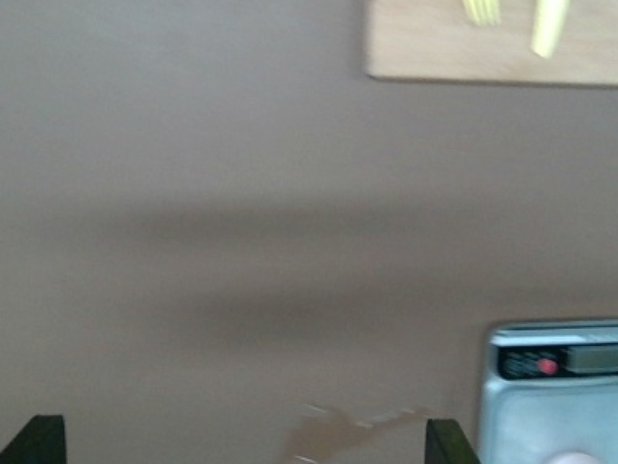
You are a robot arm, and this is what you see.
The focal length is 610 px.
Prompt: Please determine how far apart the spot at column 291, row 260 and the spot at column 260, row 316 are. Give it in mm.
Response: 54 millimetres

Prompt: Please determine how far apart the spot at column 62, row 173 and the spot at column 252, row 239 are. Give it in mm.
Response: 155 millimetres

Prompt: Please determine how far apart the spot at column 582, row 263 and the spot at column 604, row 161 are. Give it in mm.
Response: 90 millimetres

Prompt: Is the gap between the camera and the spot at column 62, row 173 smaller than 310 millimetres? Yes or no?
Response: no

